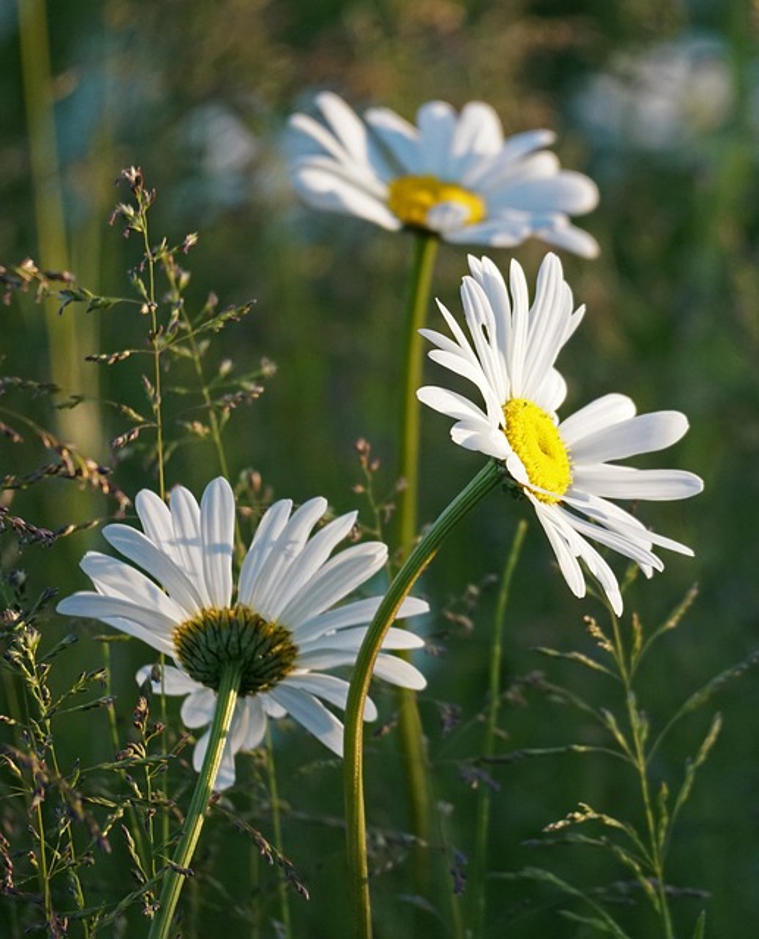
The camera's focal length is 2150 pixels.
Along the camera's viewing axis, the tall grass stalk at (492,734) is 30.7 cm out.
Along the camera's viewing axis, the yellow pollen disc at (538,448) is 28.7 cm out.
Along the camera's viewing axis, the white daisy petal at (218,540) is 27.3 cm out.
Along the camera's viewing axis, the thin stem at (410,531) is 37.8 cm out.
